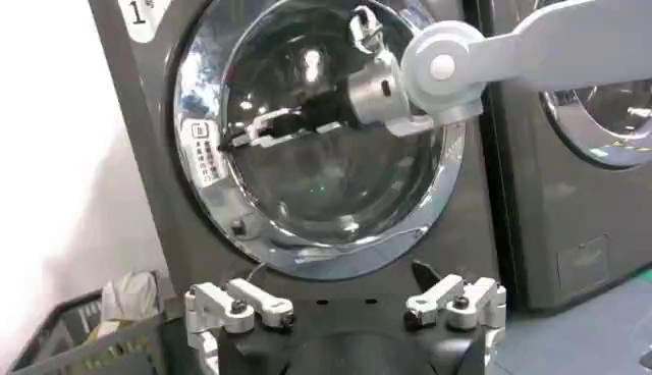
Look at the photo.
- Check whether the camera can see a door. (Y/N)
- Y
- Compute the depth of the surface at (47, 67) in camera coordinates. Answer in cm.
- Close to 115.1 cm.
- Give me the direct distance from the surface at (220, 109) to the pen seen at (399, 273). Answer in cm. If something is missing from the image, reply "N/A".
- N/A
